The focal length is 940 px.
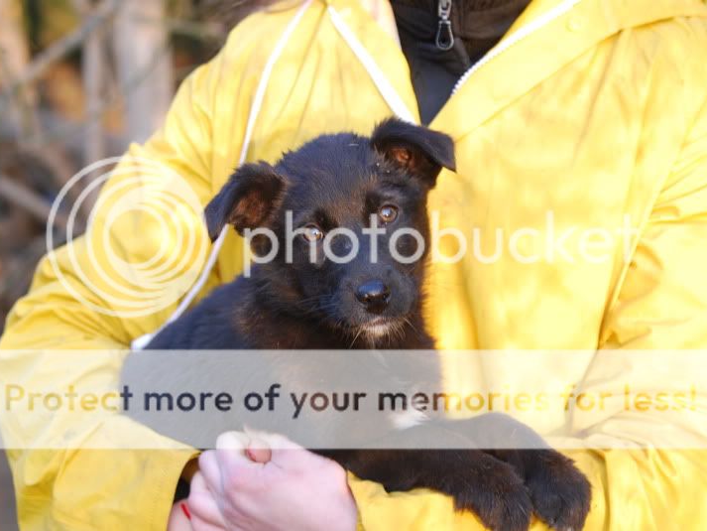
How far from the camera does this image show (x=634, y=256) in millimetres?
2151

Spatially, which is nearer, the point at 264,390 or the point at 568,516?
the point at 568,516

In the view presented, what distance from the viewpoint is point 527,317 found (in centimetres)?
221

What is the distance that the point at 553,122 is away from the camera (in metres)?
2.23

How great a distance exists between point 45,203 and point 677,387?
19.0ft

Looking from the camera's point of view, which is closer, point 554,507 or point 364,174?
point 554,507

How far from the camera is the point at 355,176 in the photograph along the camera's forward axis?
253cm

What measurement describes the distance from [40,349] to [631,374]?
1.49 meters

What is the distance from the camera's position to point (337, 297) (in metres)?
2.47

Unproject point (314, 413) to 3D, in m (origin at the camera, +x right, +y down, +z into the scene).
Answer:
(-0.09, 0.36, 2.29)

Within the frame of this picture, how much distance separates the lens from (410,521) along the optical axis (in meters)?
1.94

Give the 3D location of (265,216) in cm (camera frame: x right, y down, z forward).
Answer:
(-25, -14, 264)

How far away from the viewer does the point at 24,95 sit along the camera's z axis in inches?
237

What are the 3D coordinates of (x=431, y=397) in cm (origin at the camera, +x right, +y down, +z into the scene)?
(21, 35, 246)

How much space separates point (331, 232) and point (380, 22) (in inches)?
22.5

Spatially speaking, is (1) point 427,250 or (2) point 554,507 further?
(1) point 427,250

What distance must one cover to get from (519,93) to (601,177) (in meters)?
0.29

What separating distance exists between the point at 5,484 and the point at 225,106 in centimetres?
402

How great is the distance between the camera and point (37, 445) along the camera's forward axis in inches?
91.7

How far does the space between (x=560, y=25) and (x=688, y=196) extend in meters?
0.52

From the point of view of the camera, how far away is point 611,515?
193cm
